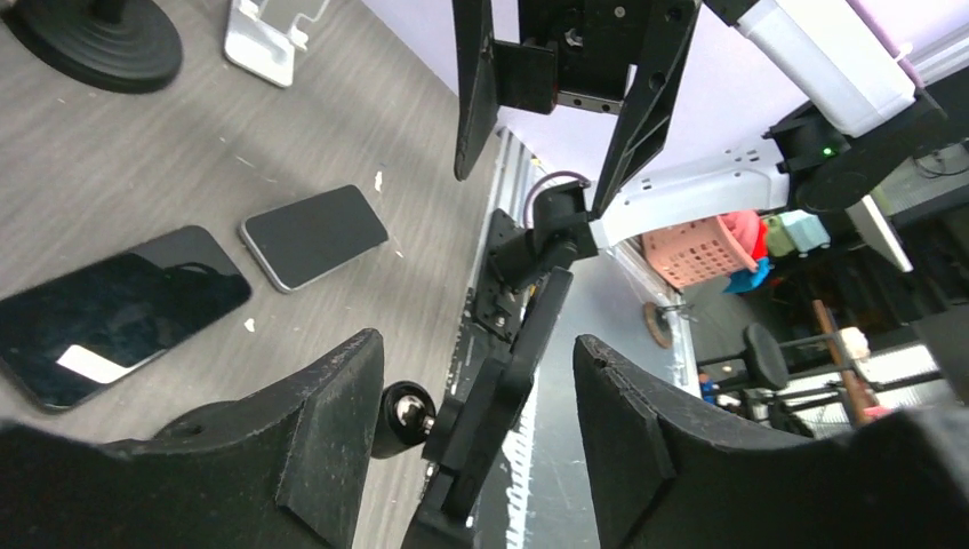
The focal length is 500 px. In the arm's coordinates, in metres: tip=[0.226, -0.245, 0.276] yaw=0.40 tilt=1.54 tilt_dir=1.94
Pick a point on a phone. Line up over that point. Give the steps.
Phone: pixel (98, 320)
Spot straight below the gripper: (198, 495)
Gap right in the picture: about -0.090 m
Gap up in the picture: about 0.085 m
Picture right, in the arm's axes = (cos(yaw), sin(yaw)) = (cos(0.40), sin(0.40)) = (0.921, 0.389)
Picture up, in the arm's axes = (-sin(yaw), cos(yaw)) = (-0.389, 0.921)
Move = gap right * picture right + gap up * picture up = -0.090 * (0.921, 0.389) + 0.085 * (-0.389, 0.921) = (-0.116, 0.043) m
New position = tip + move = (0.226, -0.245) + (-0.116, 0.043) = (0.110, -0.202) m
Distance to move = sqrt((-0.116)^2 + 0.043^2) = 0.124 m
Already lined up (within 0.02 m)? 0.124 >= 0.02, so no
